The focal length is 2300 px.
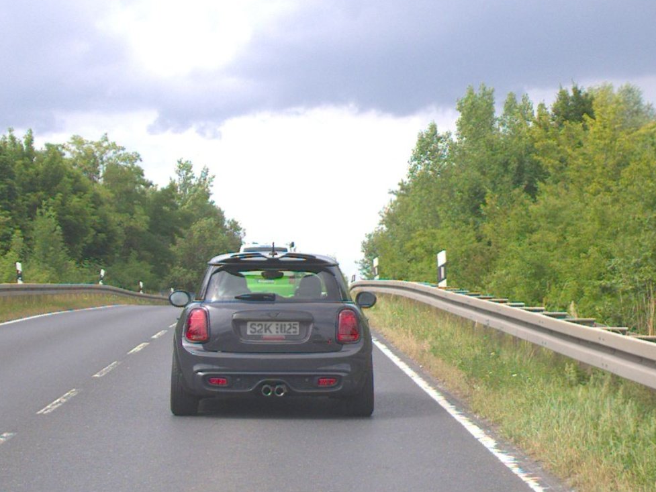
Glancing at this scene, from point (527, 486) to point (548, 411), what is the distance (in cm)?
425

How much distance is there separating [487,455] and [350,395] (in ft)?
9.09

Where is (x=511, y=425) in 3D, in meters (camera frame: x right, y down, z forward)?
(1.49, 1.44, 18.69)

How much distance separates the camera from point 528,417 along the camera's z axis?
18.5 m

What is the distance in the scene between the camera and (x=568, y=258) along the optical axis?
41.7 m

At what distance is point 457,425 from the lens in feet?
61.4

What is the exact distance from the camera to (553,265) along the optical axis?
41734 mm

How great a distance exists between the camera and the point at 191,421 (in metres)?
19.3

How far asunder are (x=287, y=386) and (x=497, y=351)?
796cm

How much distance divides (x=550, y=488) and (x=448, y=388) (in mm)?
9575

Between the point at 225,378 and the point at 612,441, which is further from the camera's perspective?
the point at 225,378

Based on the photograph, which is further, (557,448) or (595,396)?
(595,396)

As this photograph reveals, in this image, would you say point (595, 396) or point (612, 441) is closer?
point (612, 441)

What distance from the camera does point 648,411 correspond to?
16374 mm

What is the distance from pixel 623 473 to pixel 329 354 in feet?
17.8

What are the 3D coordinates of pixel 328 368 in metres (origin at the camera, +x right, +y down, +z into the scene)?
(0.00, 0.99, 18.70)

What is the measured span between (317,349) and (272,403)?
65 cm

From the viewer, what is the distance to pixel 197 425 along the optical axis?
18.7m

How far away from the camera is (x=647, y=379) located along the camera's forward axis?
16.0m

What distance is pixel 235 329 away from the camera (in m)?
18.8

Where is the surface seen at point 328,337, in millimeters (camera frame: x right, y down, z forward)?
(2, 743, 18735)
